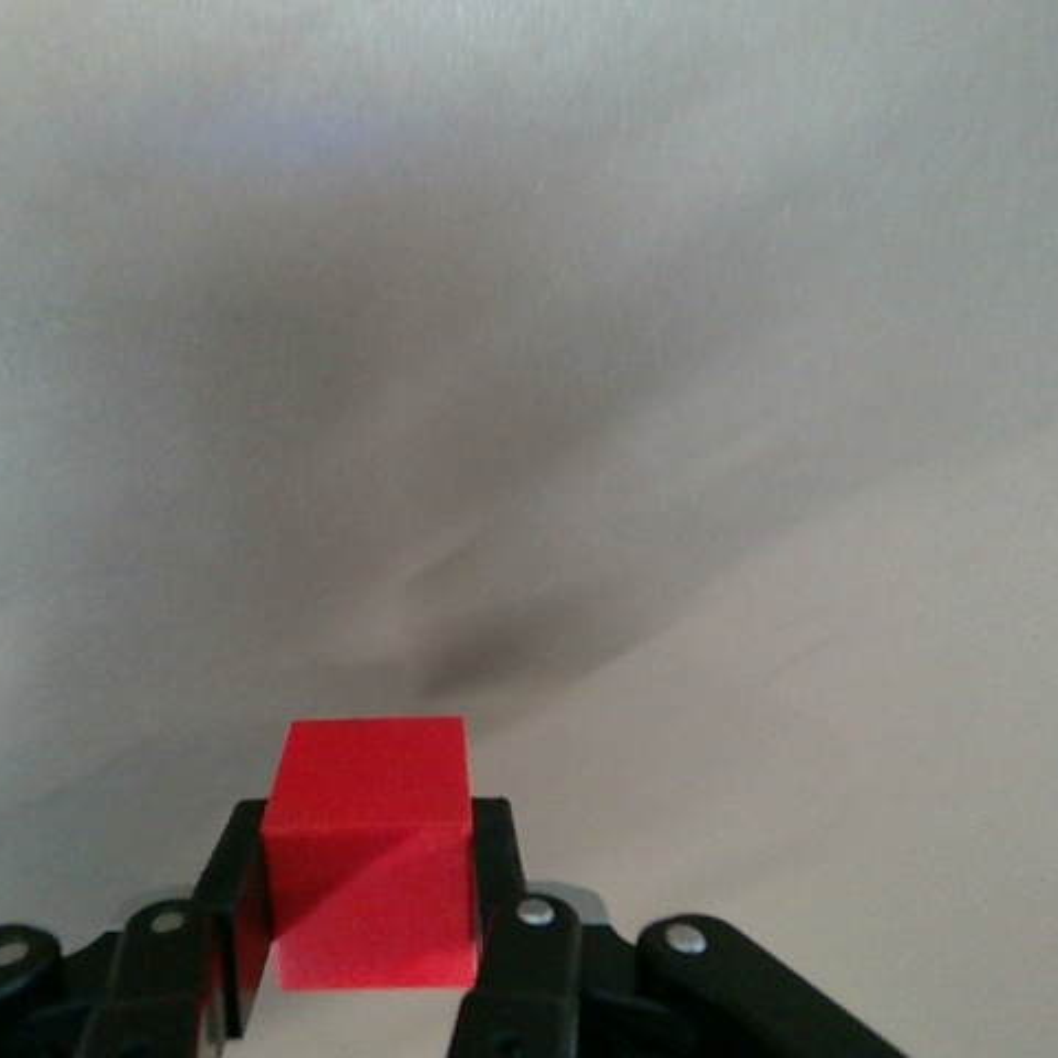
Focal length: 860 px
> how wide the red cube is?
3.4 cm
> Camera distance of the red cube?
14.0 cm
